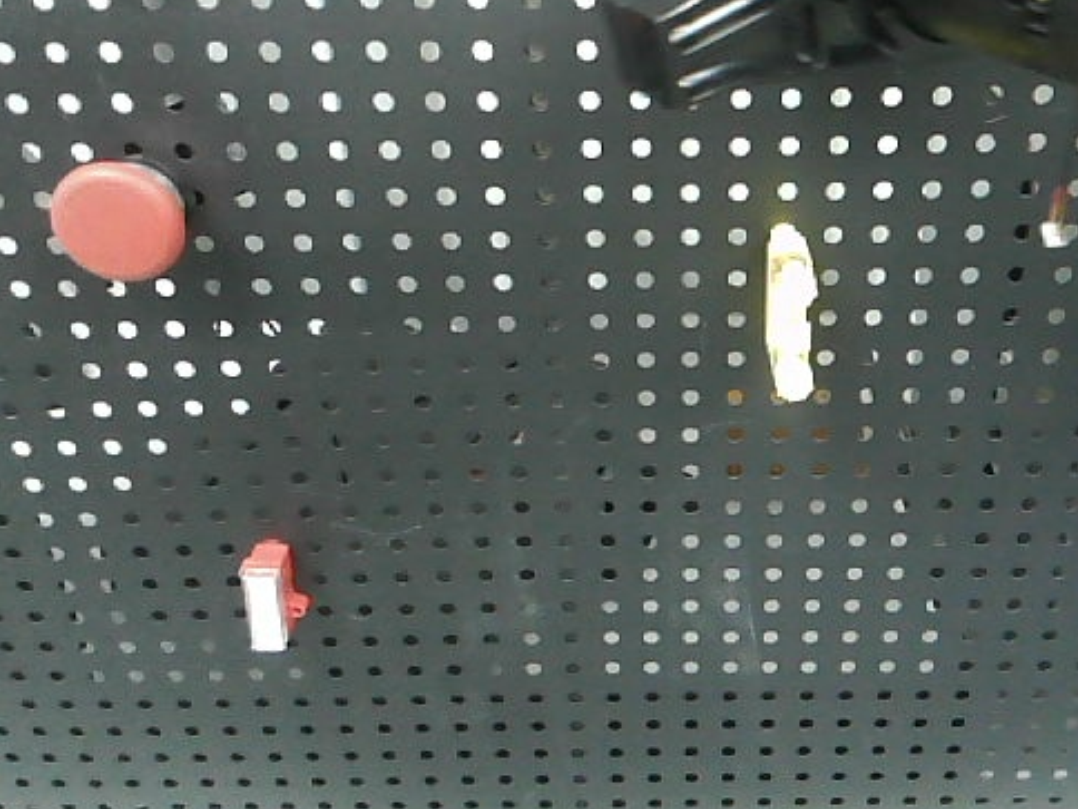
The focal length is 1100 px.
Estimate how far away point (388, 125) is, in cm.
34.2
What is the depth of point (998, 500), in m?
0.412
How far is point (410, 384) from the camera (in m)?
0.384
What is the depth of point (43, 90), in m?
0.335
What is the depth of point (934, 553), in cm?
42.2
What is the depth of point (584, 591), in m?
0.428
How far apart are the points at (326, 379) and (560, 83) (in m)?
0.136
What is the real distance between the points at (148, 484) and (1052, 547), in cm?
33.9
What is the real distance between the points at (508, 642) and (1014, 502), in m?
0.206
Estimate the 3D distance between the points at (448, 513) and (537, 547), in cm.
3.6
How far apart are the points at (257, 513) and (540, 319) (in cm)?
13.7
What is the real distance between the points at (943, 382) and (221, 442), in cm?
26.0
